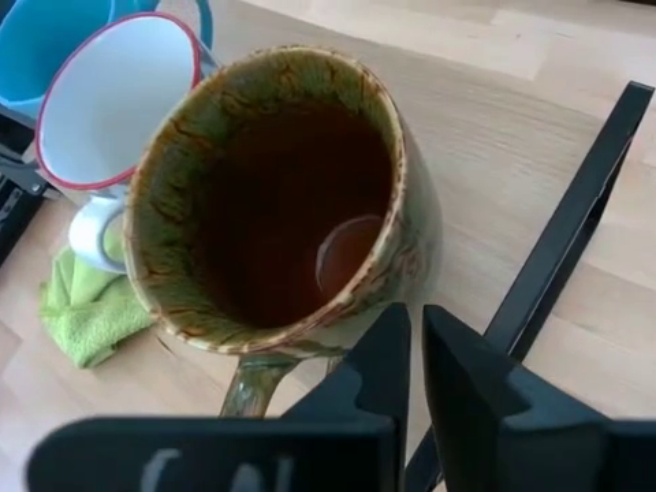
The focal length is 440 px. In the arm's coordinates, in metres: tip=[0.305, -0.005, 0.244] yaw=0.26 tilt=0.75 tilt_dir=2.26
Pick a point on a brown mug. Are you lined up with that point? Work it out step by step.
Brown mug: at (271, 205)
Spot straight below the gripper: (513, 364)
Offset right in the image ~ -0.082 m
Offset up in the image ~ 0.061 m
Image right, in the arm's axes = (cos(yaw), sin(yaw)) = (cos(0.26), sin(0.26)) = (0.966, 0.257)
Image up, in the arm's axes = (-sin(yaw), cos(yaw)) = (-0.257, 0.966)
Move = offset right * image right + offset up * image up = -0.082 * (0.966, 0.257) + 0.061 * (-0.257, 0.966) = (-0.095, 0.038) m
Target = tip + move = (0.305, -0.005) + (-0.095, 0.038) = (0.210, 0.033) m
Distance to move = sqrt((-0.095)**2 + 0.038**2) = 0.102 m
Lined up (within 0.02 m)? 0.102 >= 0.02, so no
